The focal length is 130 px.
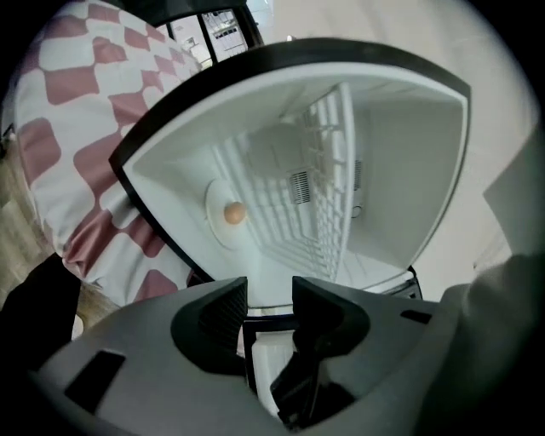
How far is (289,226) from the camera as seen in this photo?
39.7 centimetres

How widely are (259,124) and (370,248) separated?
0.419 metres

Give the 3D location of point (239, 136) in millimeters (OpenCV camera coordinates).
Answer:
(-69, -170, 244)

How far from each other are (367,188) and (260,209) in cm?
31.7

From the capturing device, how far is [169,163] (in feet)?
0.443

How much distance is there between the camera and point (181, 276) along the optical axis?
7.03 inches

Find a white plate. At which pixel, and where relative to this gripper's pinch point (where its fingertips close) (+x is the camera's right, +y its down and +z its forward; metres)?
(215, 224), offset (-0.113, -0.038, 0.115)

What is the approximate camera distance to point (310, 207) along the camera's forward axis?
0.357m

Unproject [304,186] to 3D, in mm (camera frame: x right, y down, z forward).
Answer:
(83, -77, 320)

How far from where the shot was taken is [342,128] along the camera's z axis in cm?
9.1

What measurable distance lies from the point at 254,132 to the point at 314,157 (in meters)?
0.136

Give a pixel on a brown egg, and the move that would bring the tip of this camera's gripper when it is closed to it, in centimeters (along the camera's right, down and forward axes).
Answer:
(234, 214), offset (-8.5, -5.8, 14.8)

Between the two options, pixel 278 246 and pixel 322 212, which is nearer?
pixel 322 212

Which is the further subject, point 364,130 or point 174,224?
point 364,130

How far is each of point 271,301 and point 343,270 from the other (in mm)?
200

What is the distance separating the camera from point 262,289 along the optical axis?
31.4 centimetres

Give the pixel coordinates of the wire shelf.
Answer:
[328, 183]

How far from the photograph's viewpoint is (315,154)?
0.669ft

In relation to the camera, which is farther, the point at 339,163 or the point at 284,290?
the point at 284,290

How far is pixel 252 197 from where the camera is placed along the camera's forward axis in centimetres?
33.7
